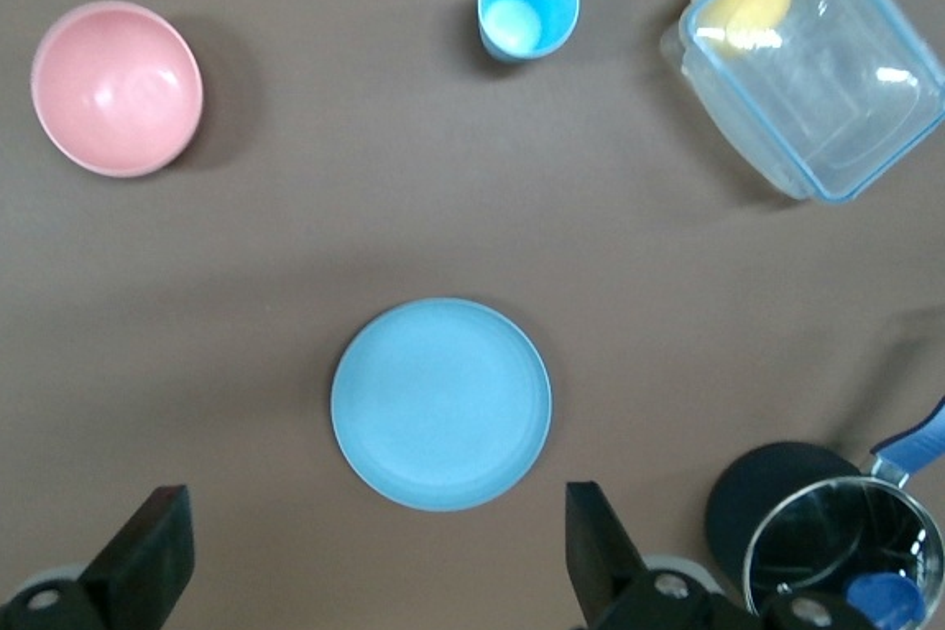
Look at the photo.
The side-to-side move that centers the gripper on the light blue plate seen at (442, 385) is 33 mm right.
From the viewpoint of this photo, the light blue plate is 591 mm away.
